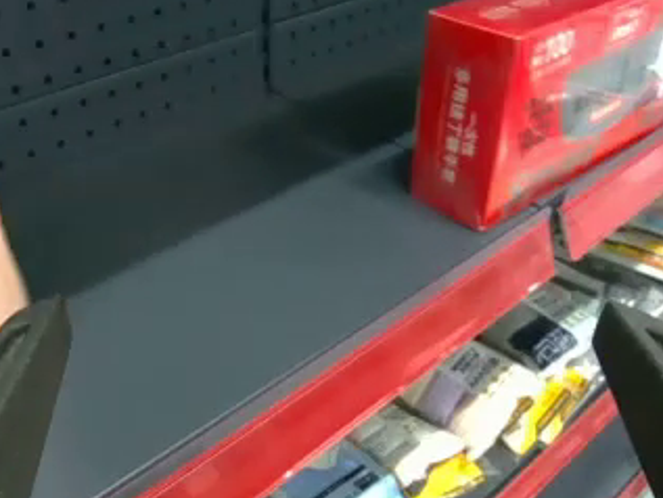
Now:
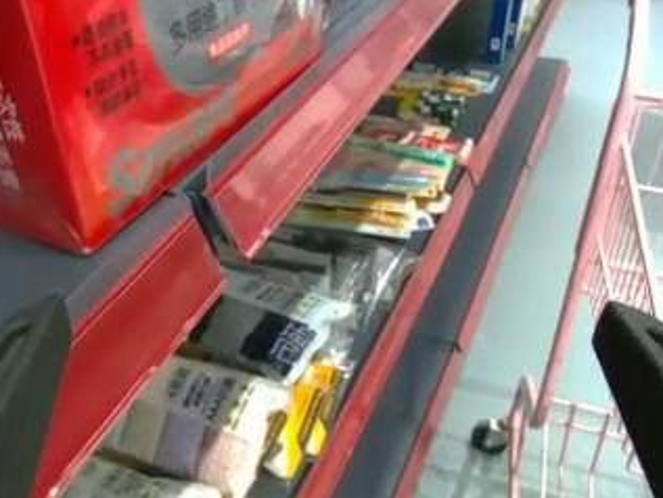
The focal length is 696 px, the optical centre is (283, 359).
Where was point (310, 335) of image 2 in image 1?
[572, 343]
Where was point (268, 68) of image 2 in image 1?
[623, 130]
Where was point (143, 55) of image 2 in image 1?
[554, 117]
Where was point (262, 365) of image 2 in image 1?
[524, 355]
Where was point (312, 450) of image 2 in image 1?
[545, 439]
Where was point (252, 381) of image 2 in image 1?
[512, 366]
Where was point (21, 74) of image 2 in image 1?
[490, 120]
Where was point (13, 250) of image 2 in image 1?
[432, 217]
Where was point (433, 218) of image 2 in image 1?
out of view
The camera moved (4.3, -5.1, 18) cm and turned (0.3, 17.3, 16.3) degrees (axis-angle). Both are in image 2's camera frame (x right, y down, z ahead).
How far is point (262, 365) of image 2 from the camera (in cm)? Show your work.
In image 1: (524, 355)
Lens distortion: small
Without the rotation = (524, 355) rotated by (-0.3, -17.3, -16.3) degrees = (298, 324)
Shift in y = 324 - 365 = -41 px
Pixels from centre = 324 - 359 = -35 px
Depth = (focal length · move down - pixels from centre · move ahead) / shift = (696 · (-5.1) - (-35) · 18) / (-41) = (-3549.6 - (-630)) / (-41) = -2919.6 / (-41) = 71.2 cm
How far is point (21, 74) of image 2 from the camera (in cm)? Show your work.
In image 1: (490, 120)
Lens distortion: small
Without the rotation = (490, 120) rotated by (-0.3, -17.3, -16.3) degrees = (205, 113)
Shift in x = 205 - 21 = 184 px
Pixels from centre = 205 - 283 = -78 px
Depth = (focal length · move right - pixels from centre · move ahead) / shift = (696 · 4.3 - (-78) · 18) / 184 = (2992.8 - (-1404)) / 184 = 4396.8 / 184 = 23.9 cm
